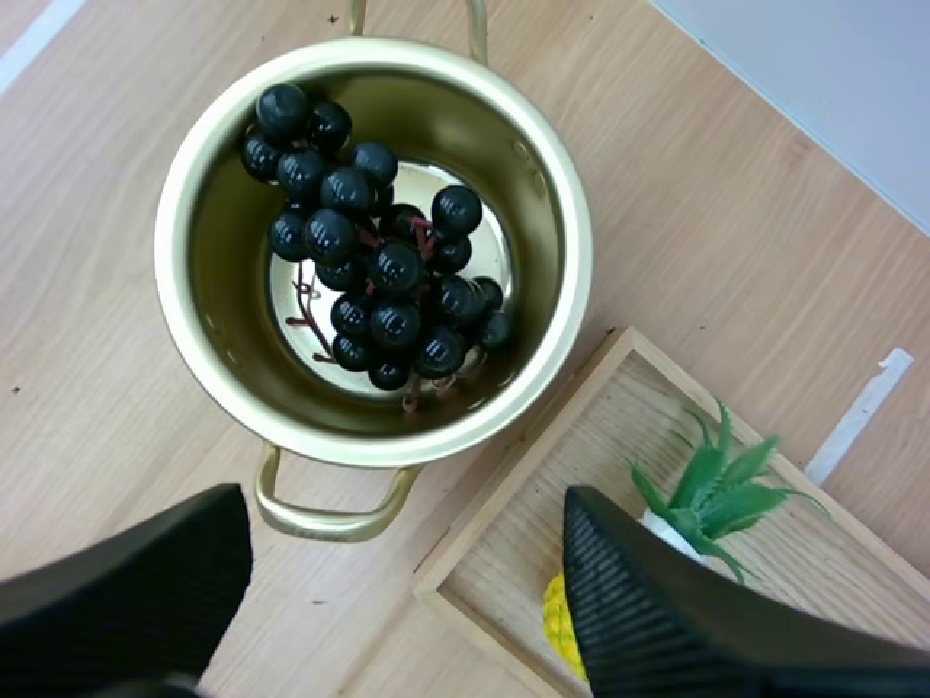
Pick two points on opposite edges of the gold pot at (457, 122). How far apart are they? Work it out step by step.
Physical size ~ 16.3 cm
Edge pixels: (188, 366), (575, 170)
Size in the image = sqrt((575 - 188)**2 + (366 - 170)**2) = 434 px
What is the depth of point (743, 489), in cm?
22.4
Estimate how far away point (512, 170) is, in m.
0.25
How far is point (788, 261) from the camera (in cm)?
29.7
